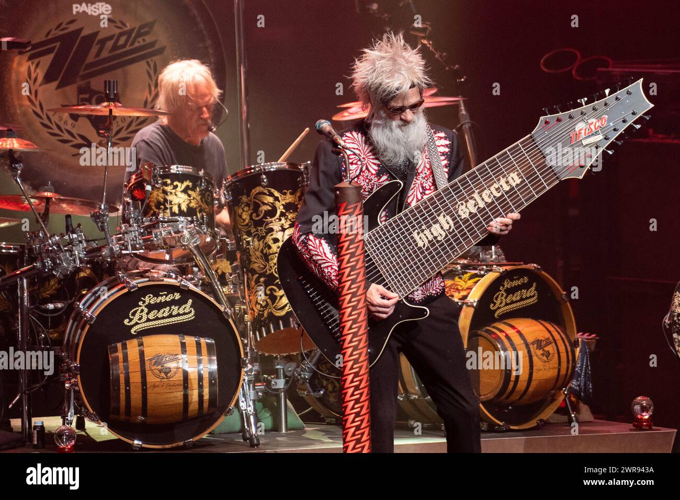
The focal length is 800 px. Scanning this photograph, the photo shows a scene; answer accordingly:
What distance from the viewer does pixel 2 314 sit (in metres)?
6.14

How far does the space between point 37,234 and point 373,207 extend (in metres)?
2.98

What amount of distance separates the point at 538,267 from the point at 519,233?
126 centimetres

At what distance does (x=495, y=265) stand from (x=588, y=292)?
4.55 feet

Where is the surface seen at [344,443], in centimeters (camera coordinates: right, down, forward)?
(2, 62, 254)

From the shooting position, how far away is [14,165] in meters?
5.41

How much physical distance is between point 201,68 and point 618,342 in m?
4.31

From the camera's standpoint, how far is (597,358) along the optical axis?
21.8ft

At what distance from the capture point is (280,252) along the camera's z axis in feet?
11.8

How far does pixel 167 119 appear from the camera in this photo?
23.4ft

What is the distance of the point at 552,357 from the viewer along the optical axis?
18.3 ft

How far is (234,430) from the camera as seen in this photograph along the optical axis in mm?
5832

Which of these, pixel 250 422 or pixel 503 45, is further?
pixel 503 45

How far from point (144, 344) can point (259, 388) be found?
0.99 m

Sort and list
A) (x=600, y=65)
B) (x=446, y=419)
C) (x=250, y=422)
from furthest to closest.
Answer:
(x=600, y=65) > (x=250, y=422) > (x=446, y=419)

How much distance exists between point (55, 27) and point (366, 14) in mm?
2686

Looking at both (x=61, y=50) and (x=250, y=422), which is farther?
(x=61, y=50)

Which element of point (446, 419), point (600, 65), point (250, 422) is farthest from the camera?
point (600, 65)

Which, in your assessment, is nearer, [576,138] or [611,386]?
[576,138]

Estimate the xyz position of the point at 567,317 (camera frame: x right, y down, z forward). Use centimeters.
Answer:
(168, 50, 588)

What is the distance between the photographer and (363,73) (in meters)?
3.48

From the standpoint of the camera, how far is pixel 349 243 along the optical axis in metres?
2.53

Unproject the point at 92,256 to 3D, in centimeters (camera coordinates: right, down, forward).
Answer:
(-160, 4, 516)
